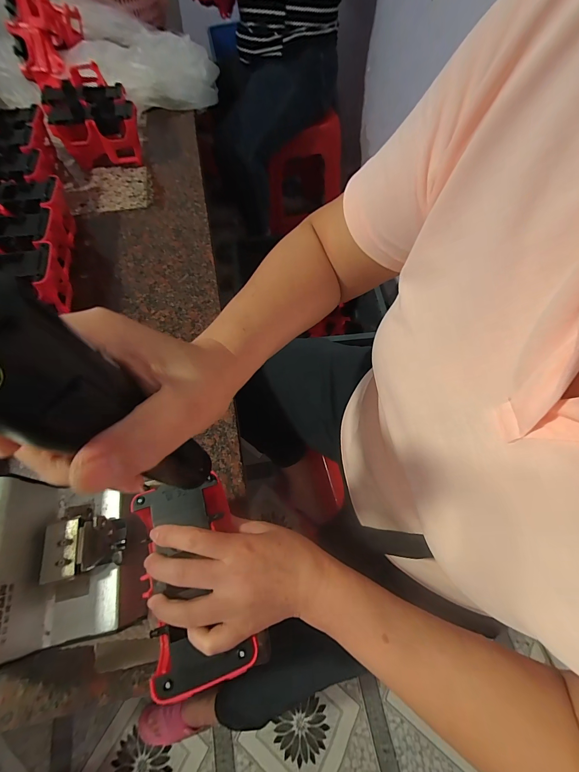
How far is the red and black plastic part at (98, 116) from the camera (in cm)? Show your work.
Endpoints: (91, 62), (91, 170)
True span ~ 22.0 cm
Apparent span = 170 - 62 = 108 px
Focal length ~ 310 px
Distance = focal length * true span / apparent span = 310 * 22.0 / 108 = 63.1 cm
